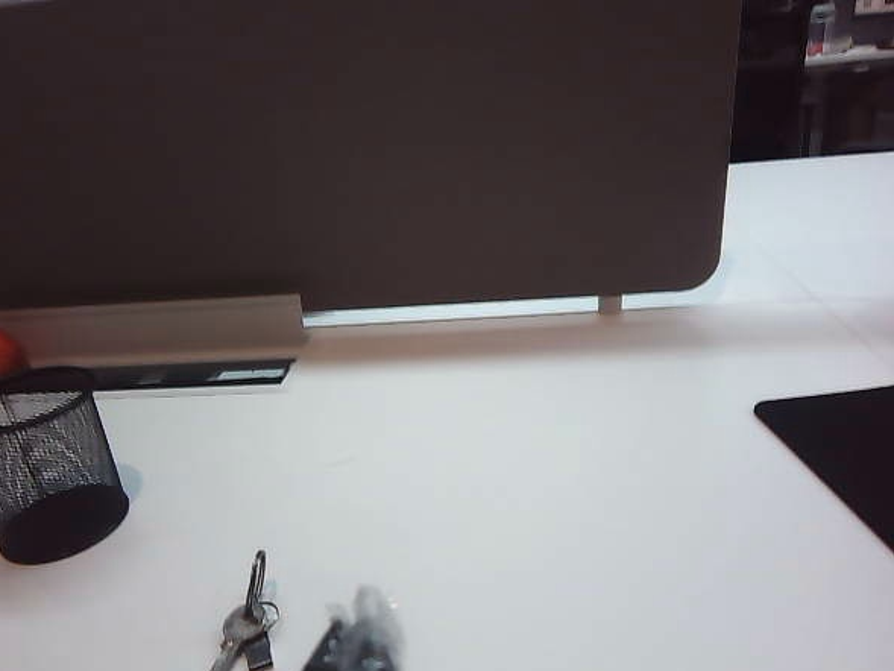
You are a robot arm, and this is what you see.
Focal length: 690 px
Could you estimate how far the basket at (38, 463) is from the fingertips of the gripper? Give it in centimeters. 40.1 cm
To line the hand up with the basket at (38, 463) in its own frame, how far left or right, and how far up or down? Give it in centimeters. left by 23.0 cm / down by 19.5 cm
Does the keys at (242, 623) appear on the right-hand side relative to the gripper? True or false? false
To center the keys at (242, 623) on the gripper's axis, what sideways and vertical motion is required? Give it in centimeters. left by 8.9 cm / down by 23.1 cm
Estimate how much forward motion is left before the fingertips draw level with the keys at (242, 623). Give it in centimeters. 17.9 cm
